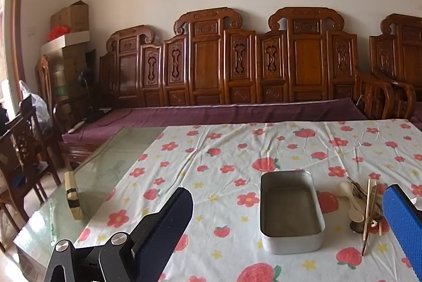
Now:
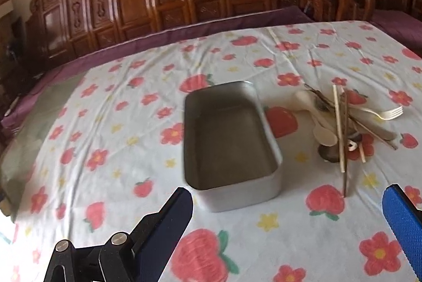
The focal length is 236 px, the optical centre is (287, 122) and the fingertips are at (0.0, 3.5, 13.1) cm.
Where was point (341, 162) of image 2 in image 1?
[364, 233]
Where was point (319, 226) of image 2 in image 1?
[342, 271]
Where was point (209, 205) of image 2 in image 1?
[271, 249]
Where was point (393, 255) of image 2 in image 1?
out of view
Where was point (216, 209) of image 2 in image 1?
[275, 252]
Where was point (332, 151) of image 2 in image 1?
[359, 226]
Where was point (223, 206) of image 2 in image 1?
[280, 251]
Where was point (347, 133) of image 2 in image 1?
[372, 215]
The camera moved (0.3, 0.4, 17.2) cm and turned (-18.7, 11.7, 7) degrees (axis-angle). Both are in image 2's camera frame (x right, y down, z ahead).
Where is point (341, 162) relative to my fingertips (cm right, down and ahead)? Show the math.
In image 1: (364, 233)
Lens distortion: too large to triangulate
Estimated depth: about 32.1 cm
Right of the camera: about 7.6 cm
Down from the camera: about 5.6 cm
Offset = (right, down, depth) - fingertips = (7.6, 5.6, 32.1) - (0.0, 3.5, 13.1) = (7.6, 2.1, 19.0) cm
Between the fingers? no
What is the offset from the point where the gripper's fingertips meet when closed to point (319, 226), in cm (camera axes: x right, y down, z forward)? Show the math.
In image 1: (342, 271)
Lens distortion: too large to triangulate
Estimated depth: about 26.3 cm
Right of the camera: about 3.9 cm
Down from the camera: about 12.5 cm
Offset = (right, down, depth) - fingertips = (3.9, 12.5, 26.3) - (0.0, 3.5, 13.1) = (3.9, 9.0, 13.2) cm
Between the fingers? no
